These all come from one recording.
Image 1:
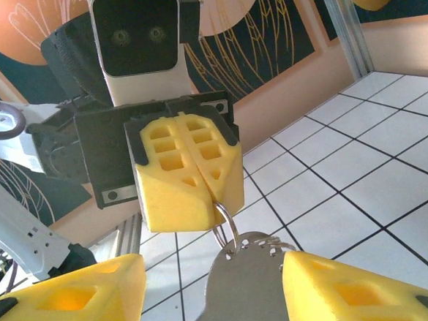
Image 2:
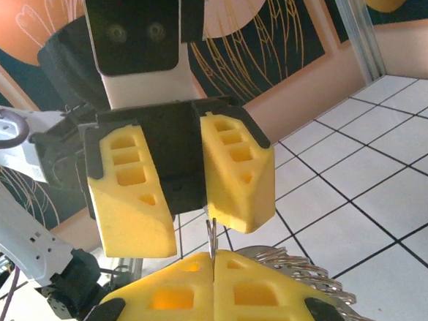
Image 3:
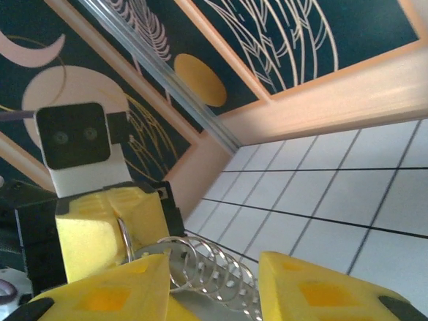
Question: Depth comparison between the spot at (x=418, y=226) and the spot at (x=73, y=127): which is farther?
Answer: Between the spot at (x=418, y=226) and the spot at (x=73, y=127), the greater distance from the camera belongs to the spot at (x=418, y=226).

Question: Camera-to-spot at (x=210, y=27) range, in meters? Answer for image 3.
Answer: The estimated depth of the spot at (x=210, y=27) from the camera is 0.599 m.

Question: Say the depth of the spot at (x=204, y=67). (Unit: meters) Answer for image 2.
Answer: As far as I can tell, the spot at (x=204, y=67) is 0.694 m from the camera.

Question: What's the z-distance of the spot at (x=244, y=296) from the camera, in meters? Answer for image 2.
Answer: The spot at (x=244, y=296) sits 0.069 m from the camera.

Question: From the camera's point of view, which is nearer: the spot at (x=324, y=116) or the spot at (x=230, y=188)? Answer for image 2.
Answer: In the comparison between the spot at (x=324, y=116) and the spot at (x=230, y=188), the closer to the camera is the spot at (x=230, y=188).

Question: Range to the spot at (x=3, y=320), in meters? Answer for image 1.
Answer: The camera is separated from the spot at (x=3, y=320) by 0.056 m.

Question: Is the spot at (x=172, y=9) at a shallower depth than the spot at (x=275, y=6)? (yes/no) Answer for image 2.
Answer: yes

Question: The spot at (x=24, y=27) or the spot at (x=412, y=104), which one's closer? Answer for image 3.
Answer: Comparing the spot at (x=412, y=104) and the spot at (x=24, y=27), the smaller distance from the camera belongs to the spot at (x=412, y=104).

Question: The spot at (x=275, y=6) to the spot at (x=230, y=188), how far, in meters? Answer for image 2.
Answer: The spot at (x=275, y=6) and the spot at (x=230, y=188) are 0.677 m apart.

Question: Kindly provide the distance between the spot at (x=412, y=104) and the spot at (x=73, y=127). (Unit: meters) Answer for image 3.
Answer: The distance of the spot at (x=412, y=104) from the spot at (x=73, y=127) is about 0.500 m.

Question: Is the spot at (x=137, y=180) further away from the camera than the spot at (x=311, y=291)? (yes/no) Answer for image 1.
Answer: yes

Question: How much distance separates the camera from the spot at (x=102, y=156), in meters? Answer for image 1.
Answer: Seen from the camera, the spot at (x=102, y=156) lies at a depth of 0.170 m.

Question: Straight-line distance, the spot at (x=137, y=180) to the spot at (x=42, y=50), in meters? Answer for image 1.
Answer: Measured point to point, the spot at (x=137, y=180) and the spot at (x=42, y=50) are 0.175 m apart.

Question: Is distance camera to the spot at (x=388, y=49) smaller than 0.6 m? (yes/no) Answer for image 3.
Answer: yes

